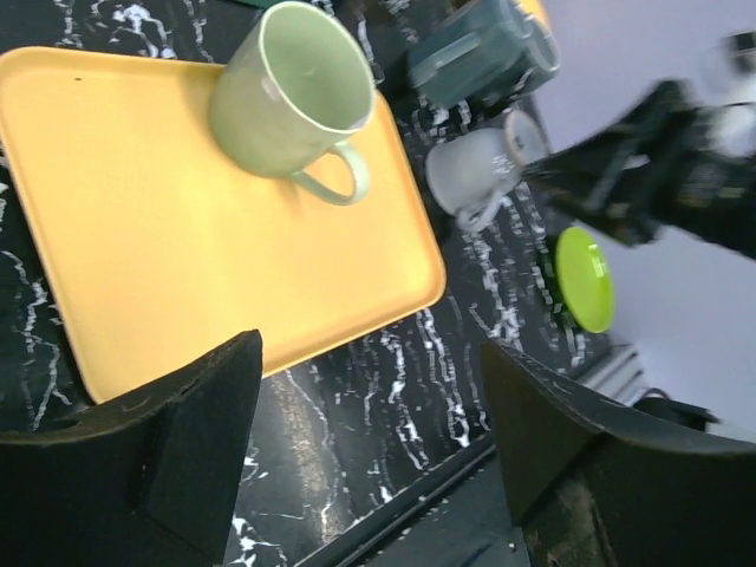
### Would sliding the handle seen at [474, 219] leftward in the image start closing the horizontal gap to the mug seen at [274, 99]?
Yes.

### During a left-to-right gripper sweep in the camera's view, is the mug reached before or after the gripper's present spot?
Before.

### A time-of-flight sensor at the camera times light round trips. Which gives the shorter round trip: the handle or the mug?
The mug.

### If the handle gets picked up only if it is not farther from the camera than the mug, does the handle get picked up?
No.

